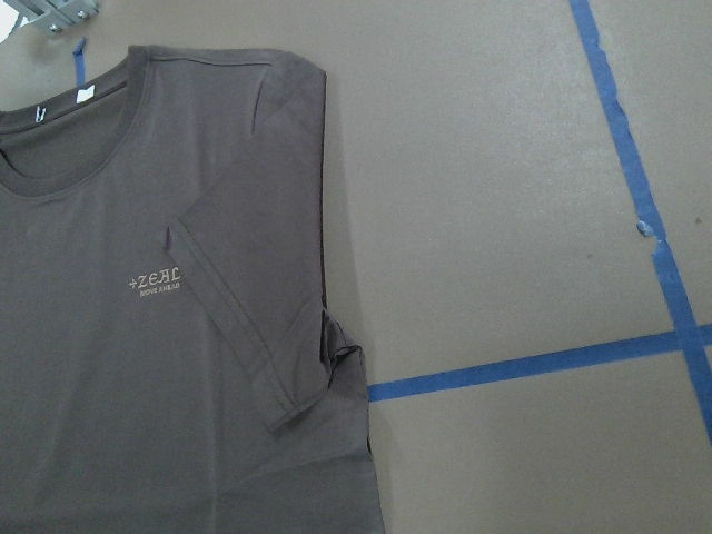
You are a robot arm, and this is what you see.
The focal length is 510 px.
At what distance from the camera does the surface at (243, 328) appear? (Unit: inches) Digits only.
13.5

At what distance from the camera does the surface at (577, 473) appear? (Unit: inches) Digits only.
10.2

At what distance from the camera does the surface at (530, 266) appear? (Unit: inches) Digits only.
11.4

At what distance from the camera does the surface at (654, 75) appear? (Unit: inches) Digits only.
11.4

At what distance from the camera does the surface at (561, 226) appear? (Unit: inches) Digits only.
11.4

